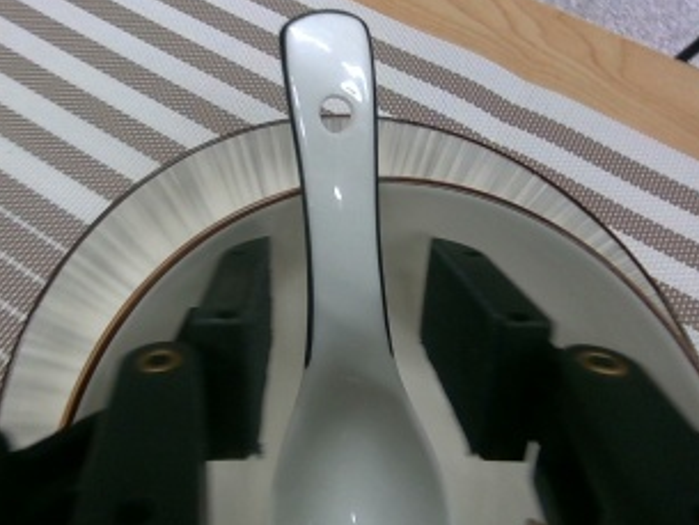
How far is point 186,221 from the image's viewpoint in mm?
133

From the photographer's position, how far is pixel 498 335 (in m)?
0.074

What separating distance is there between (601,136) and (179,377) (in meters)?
0.202

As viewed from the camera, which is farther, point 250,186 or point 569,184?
point 569,184

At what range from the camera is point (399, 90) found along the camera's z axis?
0.207 metres

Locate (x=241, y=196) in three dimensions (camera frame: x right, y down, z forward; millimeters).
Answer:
(-30, -19, 137)

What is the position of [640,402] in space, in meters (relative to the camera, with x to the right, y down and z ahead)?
(0.035, 0.017, 0.065)

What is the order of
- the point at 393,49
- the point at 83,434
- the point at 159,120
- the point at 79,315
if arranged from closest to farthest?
the point at 83,434 → the point at 79,315 → the point at 159,120 → the point at 393,49

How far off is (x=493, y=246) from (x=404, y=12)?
0.484 feet

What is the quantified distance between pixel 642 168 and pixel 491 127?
60 mm

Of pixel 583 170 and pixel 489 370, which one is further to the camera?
pixel 583 170

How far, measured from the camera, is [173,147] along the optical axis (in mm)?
185

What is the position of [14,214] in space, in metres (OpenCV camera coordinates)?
(-0.120, -0.017, 0.167)

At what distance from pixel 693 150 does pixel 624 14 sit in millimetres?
1097

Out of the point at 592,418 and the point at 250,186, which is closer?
the point at 592,418

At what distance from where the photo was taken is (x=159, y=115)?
0.189m

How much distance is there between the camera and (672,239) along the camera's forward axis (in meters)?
0.194

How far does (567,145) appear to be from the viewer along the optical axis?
0.675 ft

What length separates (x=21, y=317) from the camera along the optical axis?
0.153 meters

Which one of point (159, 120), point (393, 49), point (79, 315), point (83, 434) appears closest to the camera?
point (83, 434)

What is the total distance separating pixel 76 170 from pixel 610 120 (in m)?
0.212

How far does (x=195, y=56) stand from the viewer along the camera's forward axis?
0.203 metres
